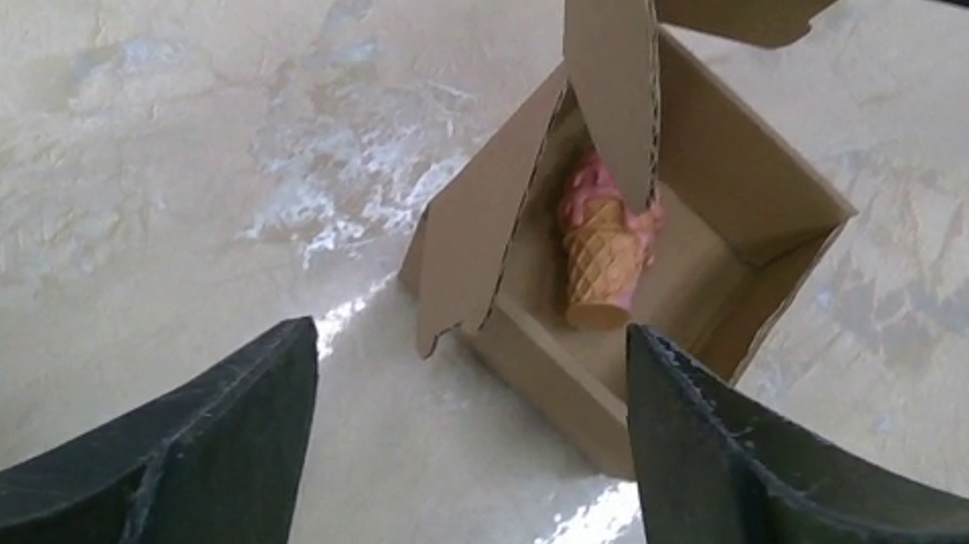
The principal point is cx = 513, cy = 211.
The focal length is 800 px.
camera frame is x right, y down, z forward. where is the small pink ice-cream toy, in cm?
(3.2, 1.0, 26.8)
